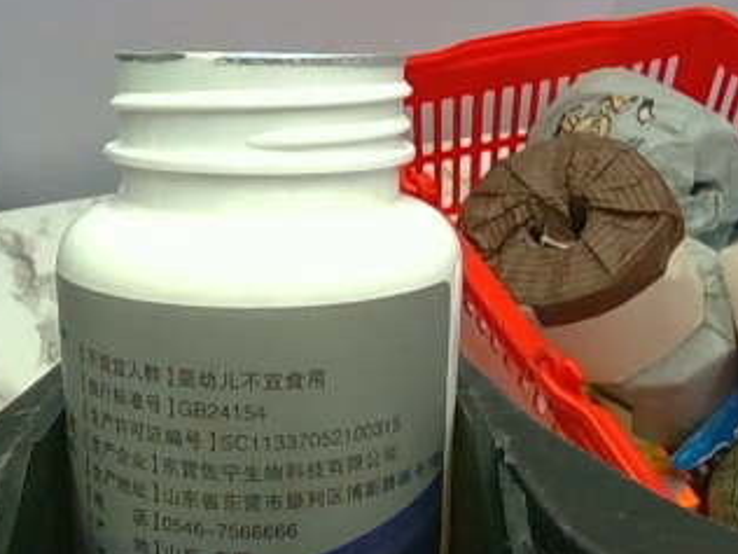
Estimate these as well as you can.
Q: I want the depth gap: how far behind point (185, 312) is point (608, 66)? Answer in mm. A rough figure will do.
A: 601 mm
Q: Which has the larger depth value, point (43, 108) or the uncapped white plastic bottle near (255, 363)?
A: Point (43, 108)
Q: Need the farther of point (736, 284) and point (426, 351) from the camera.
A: Point (736, 284)
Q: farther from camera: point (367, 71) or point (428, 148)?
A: Point (428, 148)
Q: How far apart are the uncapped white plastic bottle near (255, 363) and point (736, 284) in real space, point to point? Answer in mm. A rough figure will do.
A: 482 mm
